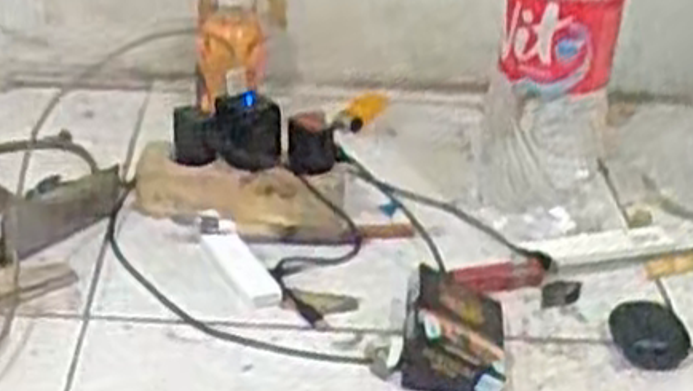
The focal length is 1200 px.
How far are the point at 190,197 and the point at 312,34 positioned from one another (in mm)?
298

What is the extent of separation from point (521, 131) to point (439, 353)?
0.26 meters

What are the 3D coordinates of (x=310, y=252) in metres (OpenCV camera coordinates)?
(-0.026, 0.042, 0.882)

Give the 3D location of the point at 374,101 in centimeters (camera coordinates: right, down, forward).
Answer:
(2.5, -8.5, 110.0)

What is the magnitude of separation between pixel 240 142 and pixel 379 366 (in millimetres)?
239

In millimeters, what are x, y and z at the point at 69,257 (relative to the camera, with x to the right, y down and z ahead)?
(-200, 45, 852)

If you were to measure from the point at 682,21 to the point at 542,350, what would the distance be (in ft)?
1.59

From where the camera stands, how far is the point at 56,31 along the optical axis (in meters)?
1.08

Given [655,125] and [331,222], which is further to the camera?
[655,125]

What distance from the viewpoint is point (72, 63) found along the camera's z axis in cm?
112.6

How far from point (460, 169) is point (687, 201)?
17.7 cm

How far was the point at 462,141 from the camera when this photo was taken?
3.387ft

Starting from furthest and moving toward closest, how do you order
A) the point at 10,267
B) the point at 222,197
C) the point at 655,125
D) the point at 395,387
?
the point at 655,125
the point at 222,197
the point at 10,267
the point at 395,387

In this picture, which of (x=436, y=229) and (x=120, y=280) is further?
(x=436, y=229)

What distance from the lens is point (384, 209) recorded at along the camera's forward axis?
0.95 metres

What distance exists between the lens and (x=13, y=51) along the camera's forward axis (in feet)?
3.69

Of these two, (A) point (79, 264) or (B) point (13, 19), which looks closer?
(A) point (79, 264)

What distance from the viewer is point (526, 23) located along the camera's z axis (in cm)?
84.5

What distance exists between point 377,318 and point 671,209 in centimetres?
28.3

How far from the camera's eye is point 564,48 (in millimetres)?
848

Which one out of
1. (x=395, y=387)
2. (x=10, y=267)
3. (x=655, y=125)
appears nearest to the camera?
(x=395, y=387)

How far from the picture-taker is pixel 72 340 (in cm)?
77.4

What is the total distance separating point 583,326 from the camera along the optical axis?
0.82m
